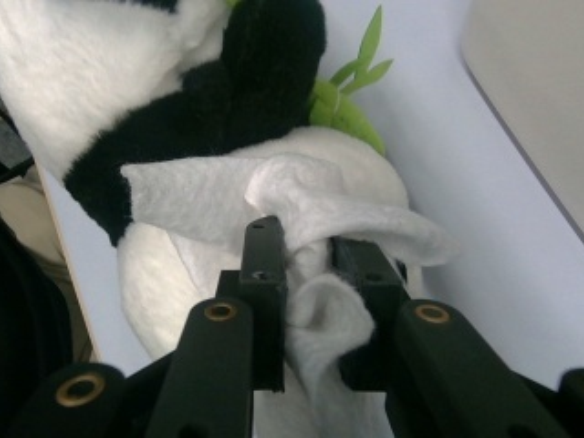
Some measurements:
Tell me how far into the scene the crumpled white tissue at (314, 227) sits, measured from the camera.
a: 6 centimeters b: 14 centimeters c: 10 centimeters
c: 10 centimeters
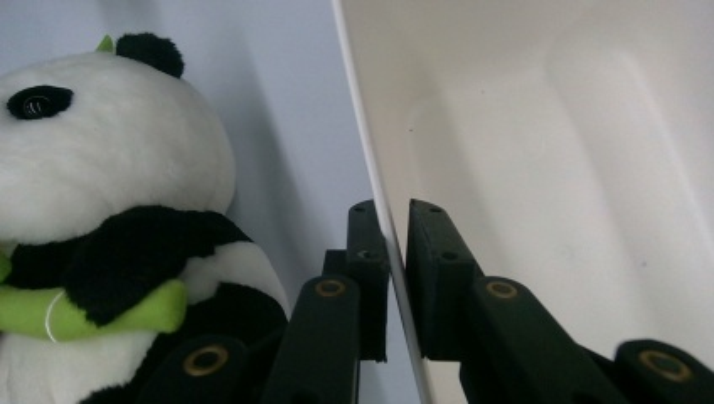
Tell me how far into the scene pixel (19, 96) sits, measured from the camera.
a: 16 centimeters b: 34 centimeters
a: 16 centimeters
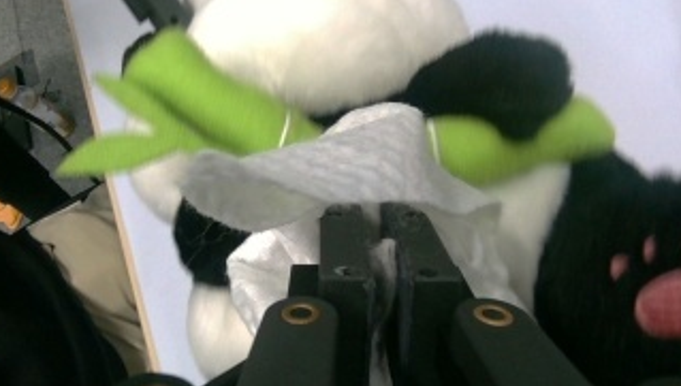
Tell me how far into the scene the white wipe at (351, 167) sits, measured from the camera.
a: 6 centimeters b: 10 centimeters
b: 10 centimeters
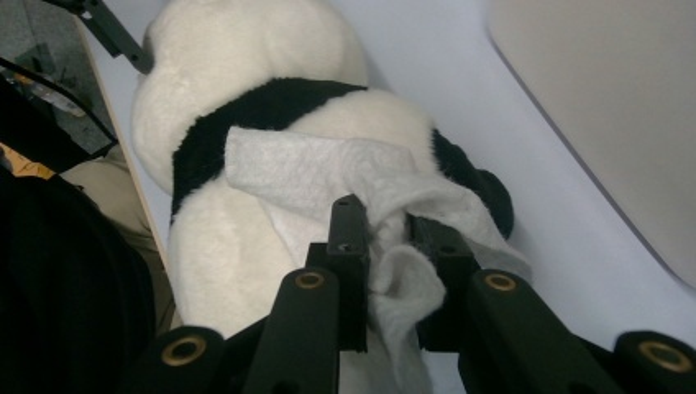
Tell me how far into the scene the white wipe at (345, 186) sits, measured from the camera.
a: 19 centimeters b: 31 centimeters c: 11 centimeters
c: 11 centimeters
